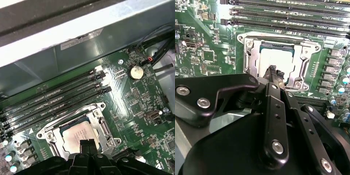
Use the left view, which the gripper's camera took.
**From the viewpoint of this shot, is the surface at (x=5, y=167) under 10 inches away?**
Yes.

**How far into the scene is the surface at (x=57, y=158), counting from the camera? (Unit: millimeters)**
Approximately 101 millimeters.

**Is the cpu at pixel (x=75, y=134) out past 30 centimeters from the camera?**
No.

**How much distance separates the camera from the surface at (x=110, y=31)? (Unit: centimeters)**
Approximately 11.0 centimeters.

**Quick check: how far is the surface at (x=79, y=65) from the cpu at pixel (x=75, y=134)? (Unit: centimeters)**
Approximately 9.2 centimeters.

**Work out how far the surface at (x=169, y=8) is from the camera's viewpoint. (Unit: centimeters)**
Approximately 12.7 centimeters.

